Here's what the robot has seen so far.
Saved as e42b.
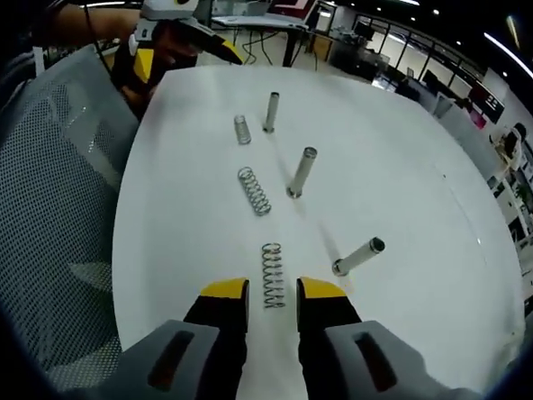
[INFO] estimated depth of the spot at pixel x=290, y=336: 11.7 centimetres
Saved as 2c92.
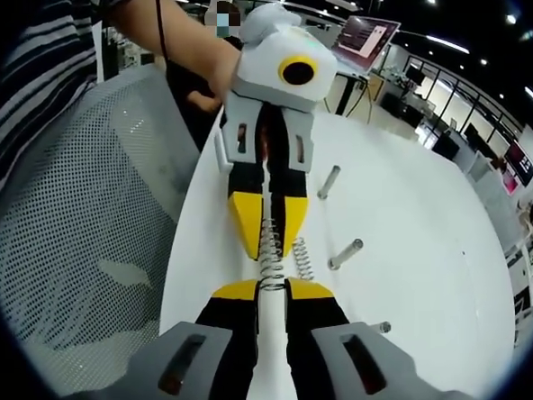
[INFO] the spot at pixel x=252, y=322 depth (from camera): 6.6 centimetres
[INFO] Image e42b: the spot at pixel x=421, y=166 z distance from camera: 29.8 centimetres
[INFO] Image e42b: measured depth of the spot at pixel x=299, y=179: 17.7 centimetres
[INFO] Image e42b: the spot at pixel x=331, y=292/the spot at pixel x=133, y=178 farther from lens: The spot at pixel x=133, y=178
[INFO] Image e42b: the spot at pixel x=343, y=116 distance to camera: 33.8 centimetres
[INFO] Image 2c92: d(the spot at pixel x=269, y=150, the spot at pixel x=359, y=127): 47.6 centimetres
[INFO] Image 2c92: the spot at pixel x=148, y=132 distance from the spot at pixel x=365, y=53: 66.2 centimetres
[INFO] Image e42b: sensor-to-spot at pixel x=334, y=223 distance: 18.4 centimetres
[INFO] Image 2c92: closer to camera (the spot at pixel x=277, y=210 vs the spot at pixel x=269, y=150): The spot at pixel x=277, y=210
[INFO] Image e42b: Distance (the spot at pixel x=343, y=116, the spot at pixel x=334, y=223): 26.1 centimetres
